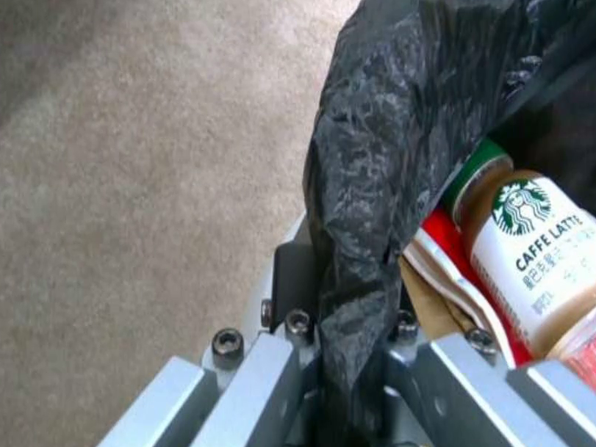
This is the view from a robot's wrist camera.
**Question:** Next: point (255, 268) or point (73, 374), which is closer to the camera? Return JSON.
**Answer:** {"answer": "point (73, 374)"}

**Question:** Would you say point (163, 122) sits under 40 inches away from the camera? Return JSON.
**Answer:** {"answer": true}

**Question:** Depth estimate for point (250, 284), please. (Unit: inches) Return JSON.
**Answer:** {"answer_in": 18.6}

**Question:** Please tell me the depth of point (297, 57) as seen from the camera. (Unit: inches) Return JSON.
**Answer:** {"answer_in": 27.2}

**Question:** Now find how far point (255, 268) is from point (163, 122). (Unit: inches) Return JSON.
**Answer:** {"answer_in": 8.3}

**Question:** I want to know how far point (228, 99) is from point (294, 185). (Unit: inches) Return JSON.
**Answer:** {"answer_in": 6.0}

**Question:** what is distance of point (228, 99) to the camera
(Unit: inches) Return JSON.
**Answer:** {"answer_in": 23.2}

